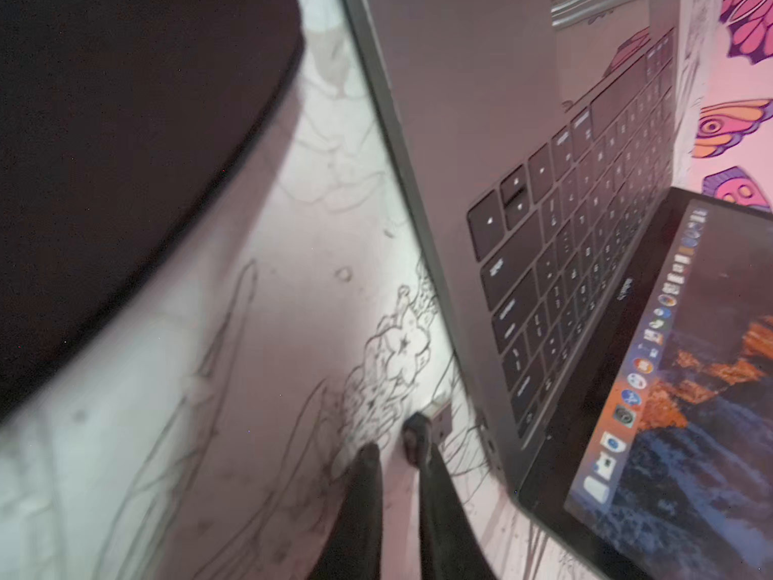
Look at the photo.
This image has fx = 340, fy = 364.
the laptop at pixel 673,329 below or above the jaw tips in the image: Above
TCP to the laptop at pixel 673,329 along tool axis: 4.1 in
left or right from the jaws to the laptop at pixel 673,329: Right
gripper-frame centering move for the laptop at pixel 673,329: Right by 6.3 in / down by 1.2 in
